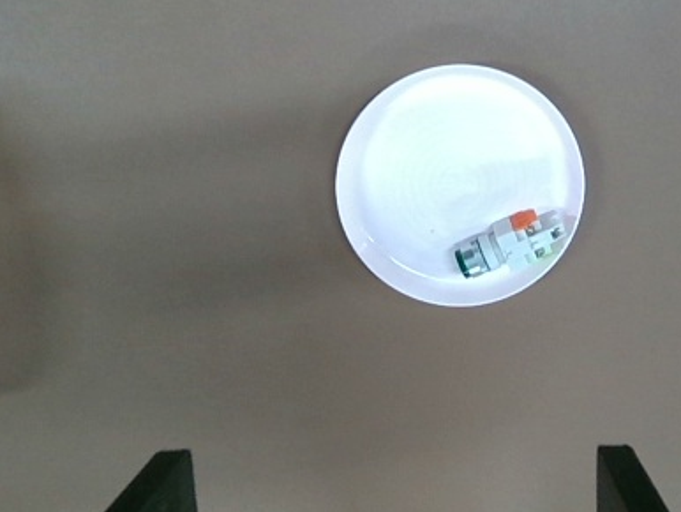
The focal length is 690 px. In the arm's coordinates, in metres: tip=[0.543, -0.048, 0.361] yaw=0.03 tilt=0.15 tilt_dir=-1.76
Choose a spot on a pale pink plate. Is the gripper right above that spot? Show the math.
Pale pink plate: pixel (438, 166)
Spot straight below the gripper: (438, 163)
Offset right in the image ≈ 0.000 m
Offset up in the image ≈ -0.002 m
Image right, in the arm's axes = (cos(yaw), sin(yaw)) = (cos(0.03), sin(0.03)) = (1.000, 0.030)
Image up, in the arm's axes = (-sin(yaw), cos(yaw)) = (-0.030, 1.000)
Move = offset right × image right + offset up × image up = 0.000 × (1.000, 0.030) + (-0.002) × (-0.030, 1.000) = (0.000, -0.002) m
New position = tip + move = (0.543, -0.048) + (0.000, -0.002) = (0.543, -0.050) m
Distance to move = √(0.000² + (-0.002)²) = 0.002 m
Lined up (within 0.02 m)? 0.002 < 0.02, so yes
